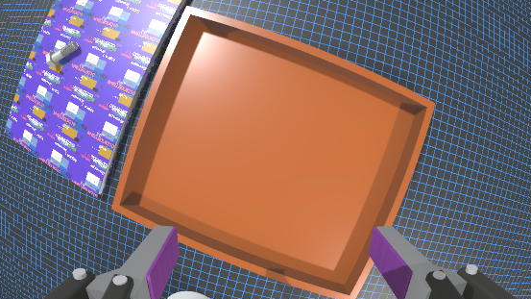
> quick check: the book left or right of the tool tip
Left.
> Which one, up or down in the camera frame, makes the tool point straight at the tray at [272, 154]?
Up.
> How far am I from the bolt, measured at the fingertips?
Around 278 mm.
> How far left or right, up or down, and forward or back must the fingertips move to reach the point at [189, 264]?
Left: 73 mm, down: 97 mm, forward: 126 mm.
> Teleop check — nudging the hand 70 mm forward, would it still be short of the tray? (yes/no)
Yes.
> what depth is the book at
Around 252 mm.
